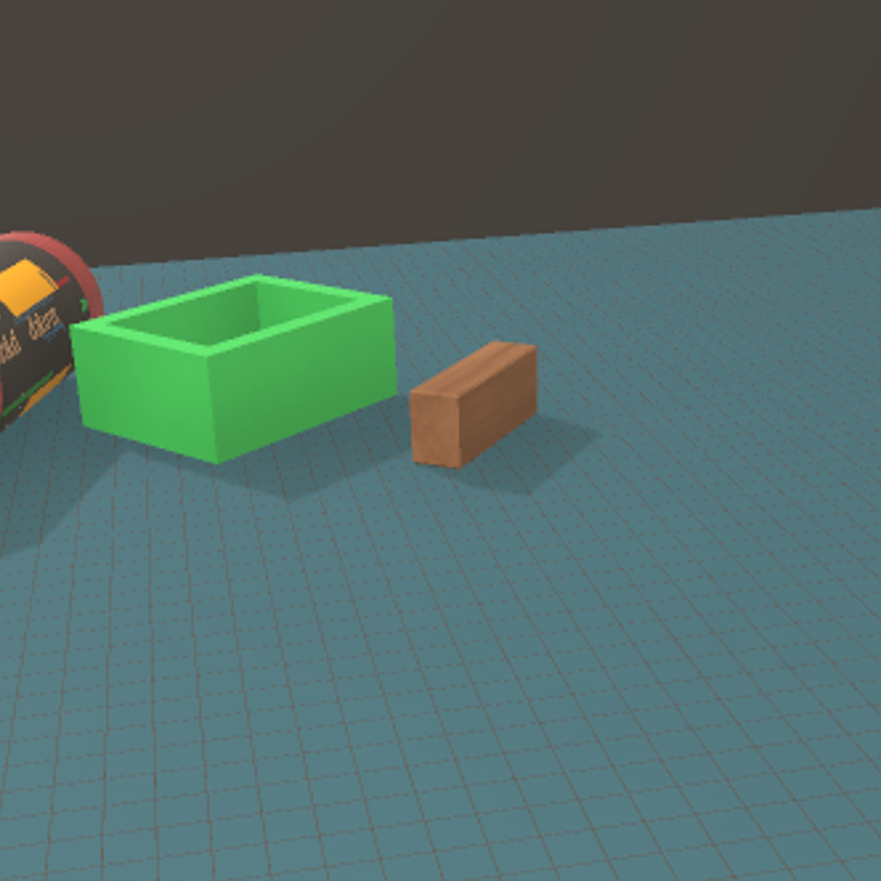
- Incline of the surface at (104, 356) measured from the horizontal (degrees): 90
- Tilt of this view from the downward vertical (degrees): 71
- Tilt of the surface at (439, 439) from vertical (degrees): 0
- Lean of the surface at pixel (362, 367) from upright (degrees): 0
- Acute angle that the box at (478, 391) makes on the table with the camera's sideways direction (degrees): 63
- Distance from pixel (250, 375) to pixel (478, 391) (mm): 74
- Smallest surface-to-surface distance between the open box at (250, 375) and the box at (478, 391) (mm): 39
